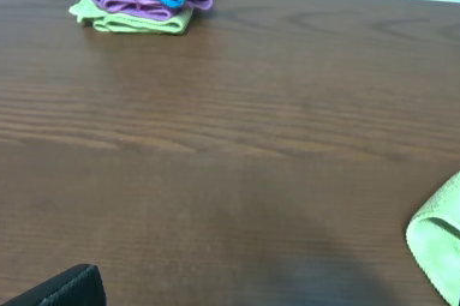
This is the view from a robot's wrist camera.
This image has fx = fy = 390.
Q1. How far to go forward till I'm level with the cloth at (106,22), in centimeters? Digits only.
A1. 38.1

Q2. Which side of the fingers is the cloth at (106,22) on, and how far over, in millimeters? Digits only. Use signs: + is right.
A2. -194

